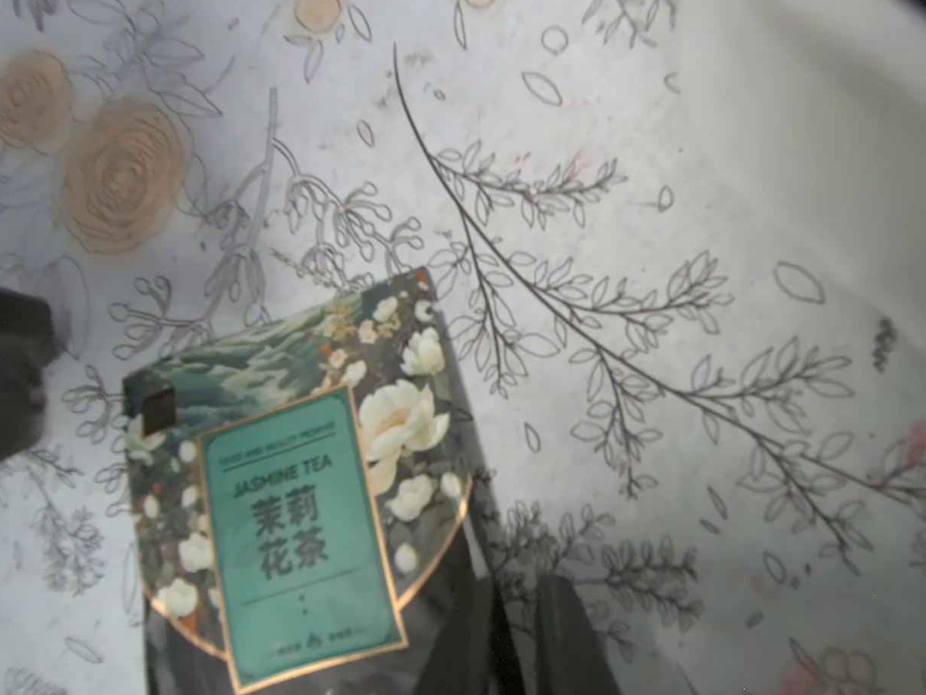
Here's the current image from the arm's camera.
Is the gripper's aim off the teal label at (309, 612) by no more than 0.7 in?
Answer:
no
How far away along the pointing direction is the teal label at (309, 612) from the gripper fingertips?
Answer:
0.2 in
